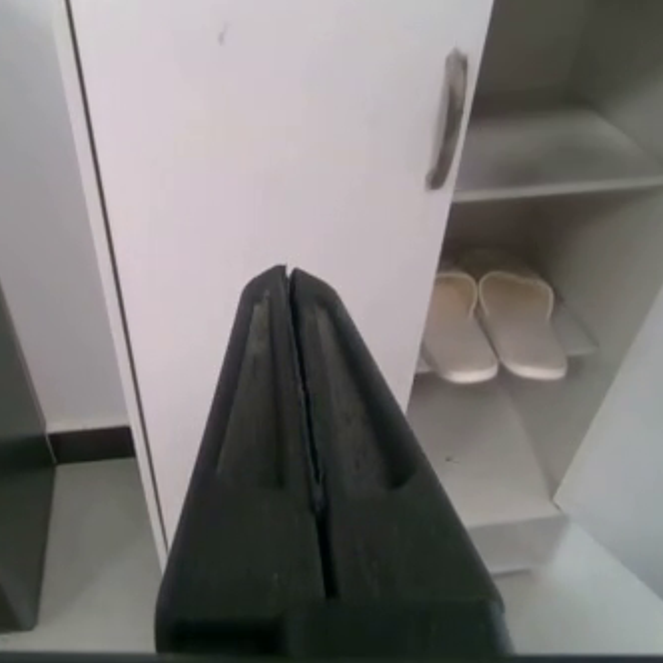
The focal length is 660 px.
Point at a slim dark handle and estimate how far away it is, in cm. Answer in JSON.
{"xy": [458, 60], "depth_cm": 39.3}
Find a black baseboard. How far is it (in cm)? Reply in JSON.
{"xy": [80, 446], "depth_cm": 95.5}
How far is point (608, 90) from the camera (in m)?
0.623
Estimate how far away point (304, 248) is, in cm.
46.3
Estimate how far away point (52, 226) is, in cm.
73.1
